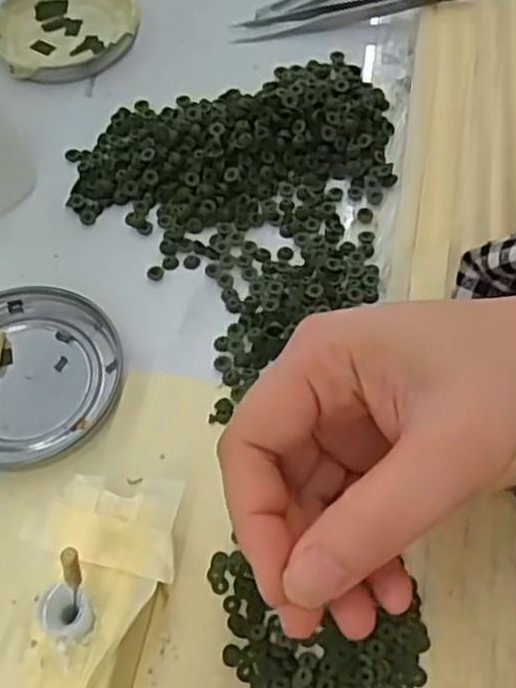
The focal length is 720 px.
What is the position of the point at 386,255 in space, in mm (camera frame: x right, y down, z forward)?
(55, -38, 313)

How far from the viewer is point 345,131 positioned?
338mm

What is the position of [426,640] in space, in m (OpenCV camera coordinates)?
(0.055, 0.096, 0.234)

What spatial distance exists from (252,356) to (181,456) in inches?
1.95

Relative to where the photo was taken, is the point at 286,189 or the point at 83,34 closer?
the point at 286,189

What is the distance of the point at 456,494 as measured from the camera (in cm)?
18.8

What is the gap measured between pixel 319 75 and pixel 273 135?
59mm

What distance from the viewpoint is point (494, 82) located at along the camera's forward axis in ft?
1.21

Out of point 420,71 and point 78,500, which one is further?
point 420,71

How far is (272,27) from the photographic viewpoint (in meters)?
0.39

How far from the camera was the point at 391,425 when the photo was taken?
204 millimetres

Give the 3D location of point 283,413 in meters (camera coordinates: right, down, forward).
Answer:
(0.007, 0.019, 0.200)

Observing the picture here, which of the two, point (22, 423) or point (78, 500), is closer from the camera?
point (78, 500)

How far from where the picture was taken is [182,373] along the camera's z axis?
0.948 ft

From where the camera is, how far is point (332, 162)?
1.112 ft

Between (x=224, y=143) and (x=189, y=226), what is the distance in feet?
0.14

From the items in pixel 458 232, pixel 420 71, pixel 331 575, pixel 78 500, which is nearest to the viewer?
pixel 331 575

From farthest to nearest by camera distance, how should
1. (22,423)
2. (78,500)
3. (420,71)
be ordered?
(420,71) > (22,423) > (78,500)

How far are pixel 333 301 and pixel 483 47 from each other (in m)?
0.17

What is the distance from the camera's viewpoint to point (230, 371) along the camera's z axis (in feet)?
0.94

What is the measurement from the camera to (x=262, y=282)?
0.31 m

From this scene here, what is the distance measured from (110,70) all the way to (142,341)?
6.68 inches

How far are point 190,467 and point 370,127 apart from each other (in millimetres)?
183
